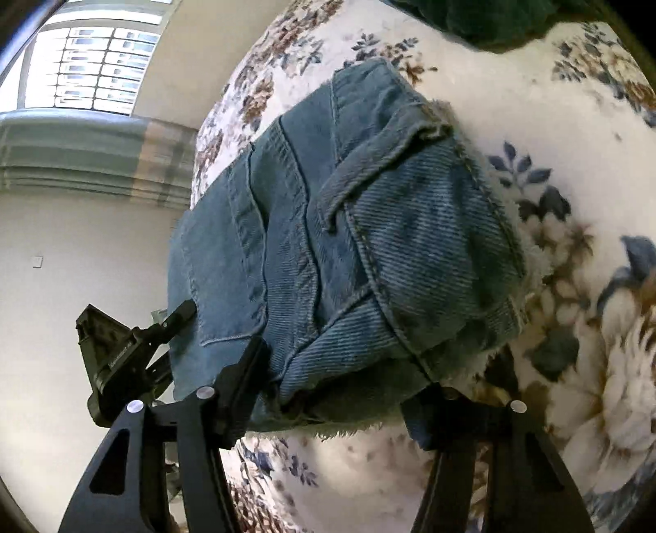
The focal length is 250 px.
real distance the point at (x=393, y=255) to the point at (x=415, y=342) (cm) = 2.5
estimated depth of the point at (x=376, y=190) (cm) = 6.8
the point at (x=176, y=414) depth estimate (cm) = 6.0
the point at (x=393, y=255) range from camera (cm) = 6.5
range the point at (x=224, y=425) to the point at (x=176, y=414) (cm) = 1.7
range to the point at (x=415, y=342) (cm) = 6.6
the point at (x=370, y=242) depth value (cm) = 6.8
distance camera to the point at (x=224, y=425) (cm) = 6.2
